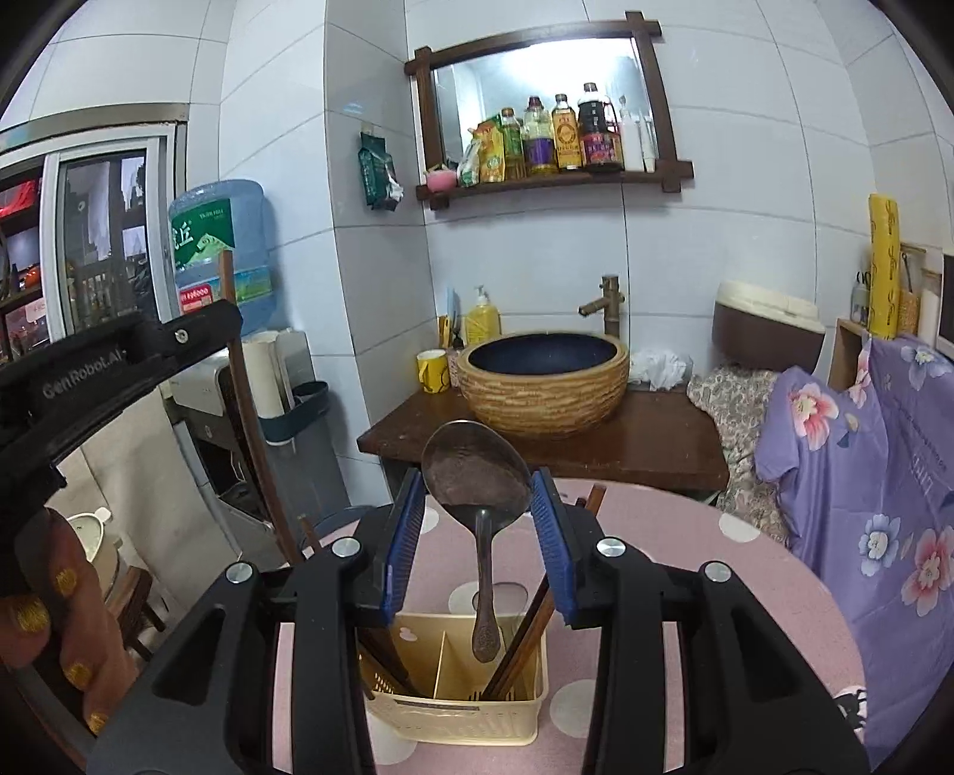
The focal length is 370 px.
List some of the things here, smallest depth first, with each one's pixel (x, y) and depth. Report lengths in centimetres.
- wooden chopstick: [528, 636]; 19.3 cm
- blue water jug: [206, 220]; 57.1 cm
- dark sauce bottle: [601, 148]; 68.0 cm
- bronze faucet: [611, 300]; 84.6 cm
- yellow mug: [433, 370]; 100.8 cm
- yellow pump bottle: [482, 323]; 101.7 cm

